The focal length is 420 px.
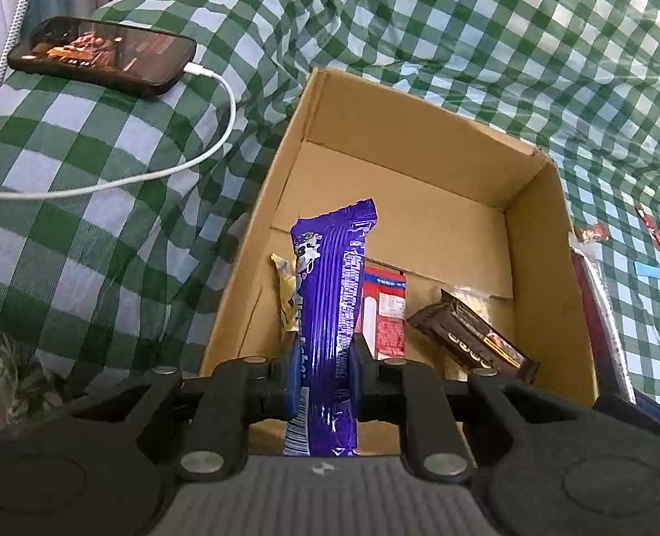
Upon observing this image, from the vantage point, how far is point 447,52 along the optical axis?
60.4 cm

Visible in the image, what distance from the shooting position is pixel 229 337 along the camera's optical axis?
269mm

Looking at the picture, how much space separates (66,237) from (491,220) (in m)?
0.44

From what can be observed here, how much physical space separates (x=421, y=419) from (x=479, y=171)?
16.70 inches

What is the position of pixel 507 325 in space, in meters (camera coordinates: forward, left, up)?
(0.403, -0.186, -0.062)

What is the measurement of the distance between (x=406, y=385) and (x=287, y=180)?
0.35 m

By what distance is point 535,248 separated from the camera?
40.6 cm

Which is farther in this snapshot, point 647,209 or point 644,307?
point 647,209

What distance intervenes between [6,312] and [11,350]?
2.9cm

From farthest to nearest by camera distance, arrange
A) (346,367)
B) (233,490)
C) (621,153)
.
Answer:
(621,153) → (346,367) → (233,490)

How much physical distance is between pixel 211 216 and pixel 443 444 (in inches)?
14.91

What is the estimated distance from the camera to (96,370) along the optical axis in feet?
0.80

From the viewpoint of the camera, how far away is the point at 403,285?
1.286 ft

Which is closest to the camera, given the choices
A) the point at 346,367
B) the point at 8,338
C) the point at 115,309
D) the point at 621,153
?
the point at 346,367

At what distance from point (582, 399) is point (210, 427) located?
1.013ft

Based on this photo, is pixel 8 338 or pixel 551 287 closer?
pixel 8 338

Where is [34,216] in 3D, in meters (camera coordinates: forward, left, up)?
(0.202, 0.179, 0.028)

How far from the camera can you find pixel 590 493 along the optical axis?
0.05 meters

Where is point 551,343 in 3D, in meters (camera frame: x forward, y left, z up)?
(0.337, -0.203, -0.072)

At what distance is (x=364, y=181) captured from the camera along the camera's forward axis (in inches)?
17.82

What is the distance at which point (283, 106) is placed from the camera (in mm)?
479

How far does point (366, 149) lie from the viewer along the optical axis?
45.6 centimetres

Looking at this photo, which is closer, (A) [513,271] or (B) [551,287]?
(B) [551,287]
